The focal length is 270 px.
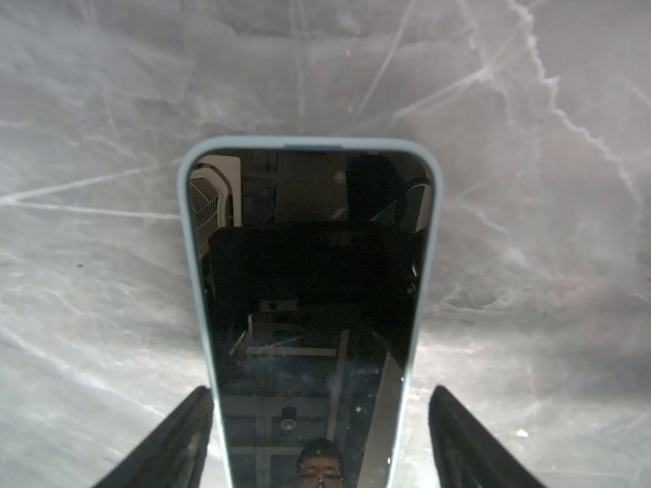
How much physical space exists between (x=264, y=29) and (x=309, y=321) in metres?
0.084

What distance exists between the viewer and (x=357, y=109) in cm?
7.9

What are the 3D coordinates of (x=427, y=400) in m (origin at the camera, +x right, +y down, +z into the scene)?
(0.045, 0.065, 0.120)

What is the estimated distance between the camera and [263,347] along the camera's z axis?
101 millimetres

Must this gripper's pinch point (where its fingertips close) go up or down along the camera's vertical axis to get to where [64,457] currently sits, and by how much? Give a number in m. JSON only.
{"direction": "down", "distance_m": 0.037}

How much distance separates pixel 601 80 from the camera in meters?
0.081

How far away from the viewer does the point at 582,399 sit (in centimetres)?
12.6

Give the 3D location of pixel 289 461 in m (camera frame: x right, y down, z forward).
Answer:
(-0.016, 0.091, 0.120)

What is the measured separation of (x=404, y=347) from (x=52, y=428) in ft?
0.494

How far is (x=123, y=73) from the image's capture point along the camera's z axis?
72 millimetres

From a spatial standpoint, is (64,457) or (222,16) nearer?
(222,16)

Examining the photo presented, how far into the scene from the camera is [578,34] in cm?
7.6

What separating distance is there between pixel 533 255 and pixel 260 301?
0.326 feet

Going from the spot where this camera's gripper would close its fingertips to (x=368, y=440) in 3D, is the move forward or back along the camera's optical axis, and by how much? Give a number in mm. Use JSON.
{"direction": "forward", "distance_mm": 26}

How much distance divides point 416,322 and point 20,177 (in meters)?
0.135

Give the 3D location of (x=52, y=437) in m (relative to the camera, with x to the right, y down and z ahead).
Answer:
(-0.118, 0.078, 0.114)

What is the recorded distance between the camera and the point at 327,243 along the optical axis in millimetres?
91

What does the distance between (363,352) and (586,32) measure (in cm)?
11.3

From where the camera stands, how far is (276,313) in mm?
97

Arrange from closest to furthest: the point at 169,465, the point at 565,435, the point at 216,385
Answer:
1. the point at 169,465
2. the point at 216,385
3. the point at 565,435

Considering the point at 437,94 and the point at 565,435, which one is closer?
the point at 437,94

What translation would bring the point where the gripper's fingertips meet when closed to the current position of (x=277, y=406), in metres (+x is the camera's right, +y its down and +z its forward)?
(-0.018, 0.010, 0.016)

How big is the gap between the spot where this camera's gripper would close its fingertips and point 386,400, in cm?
3.5

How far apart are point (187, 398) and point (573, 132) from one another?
143 mm

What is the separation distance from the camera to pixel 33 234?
0.085m

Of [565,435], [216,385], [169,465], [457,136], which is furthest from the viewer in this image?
[565,435]

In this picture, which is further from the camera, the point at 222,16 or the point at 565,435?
the point at 565,435
